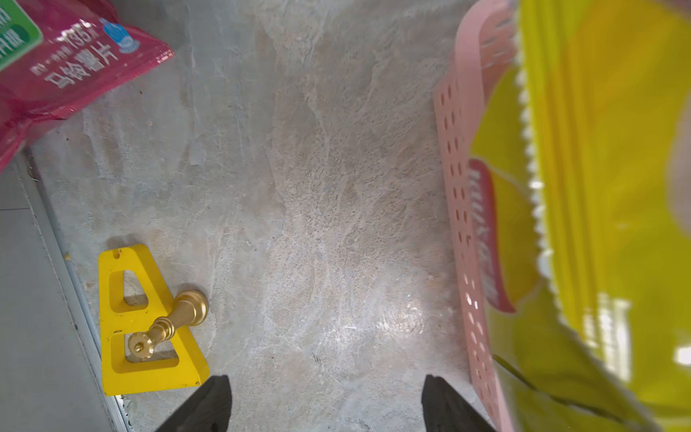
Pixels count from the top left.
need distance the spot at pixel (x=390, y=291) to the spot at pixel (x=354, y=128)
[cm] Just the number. 12.9
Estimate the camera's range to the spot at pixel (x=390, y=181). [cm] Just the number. 22.1
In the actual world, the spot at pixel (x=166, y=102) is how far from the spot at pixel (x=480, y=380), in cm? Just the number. 32.8
